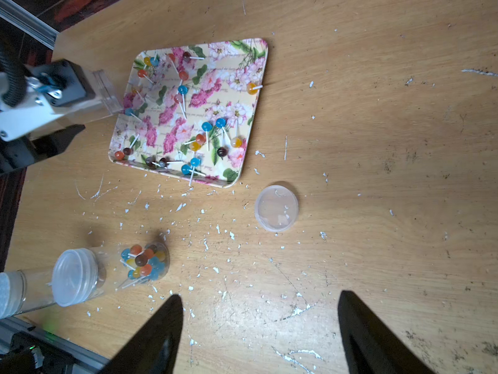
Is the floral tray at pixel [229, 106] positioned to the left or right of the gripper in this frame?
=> Left.
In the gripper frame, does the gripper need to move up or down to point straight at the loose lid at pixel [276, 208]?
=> Down.
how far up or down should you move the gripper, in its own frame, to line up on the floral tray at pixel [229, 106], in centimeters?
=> Up: 4.5 centimeters.
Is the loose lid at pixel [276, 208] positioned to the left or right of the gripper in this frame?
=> Right.
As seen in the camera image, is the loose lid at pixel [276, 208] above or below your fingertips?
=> Above.
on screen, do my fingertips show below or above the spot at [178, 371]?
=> Above.
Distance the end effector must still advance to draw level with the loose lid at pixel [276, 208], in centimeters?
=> Around 16.5 centimeters.
